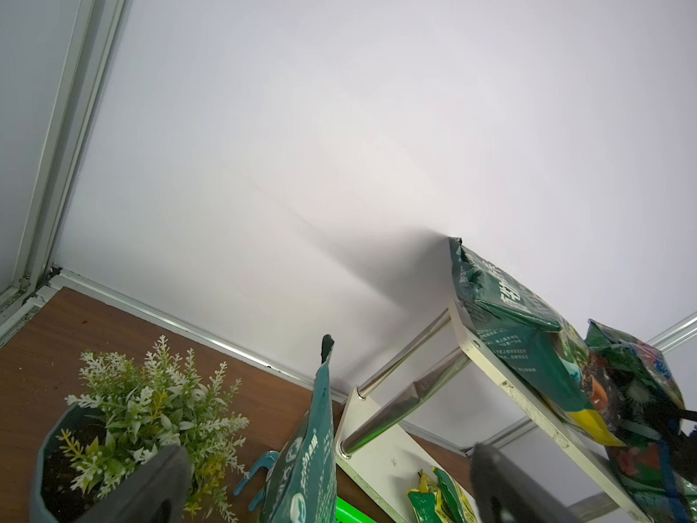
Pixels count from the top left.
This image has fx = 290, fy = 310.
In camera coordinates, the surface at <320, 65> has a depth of 39 centimetres.
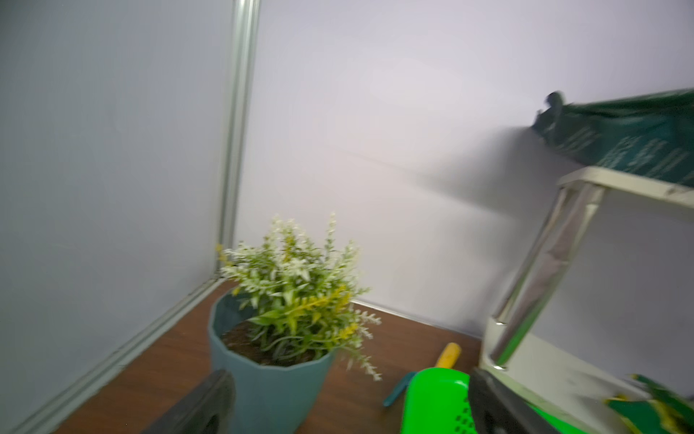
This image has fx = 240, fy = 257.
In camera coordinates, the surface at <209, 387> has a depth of 8 centimetres.
